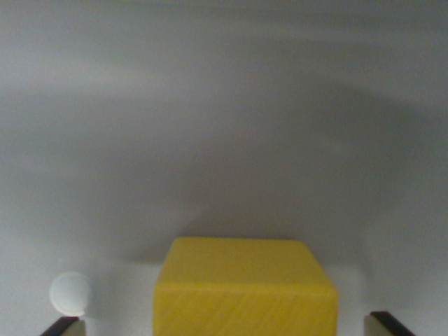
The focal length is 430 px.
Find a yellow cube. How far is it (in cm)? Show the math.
Location: (244, 290)
Opposite edges: (155, 286), (333, 286)
Size in the image = 333 − 155 = 178 px
True size ≈ 4.3 cm
Distance from the camera = focal length × true size ÷ size in the image = 430 × 4.3 ÷ 178 = 10.4 cm
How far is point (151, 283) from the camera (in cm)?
14.5
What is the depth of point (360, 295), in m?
0.146
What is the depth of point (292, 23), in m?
0.133
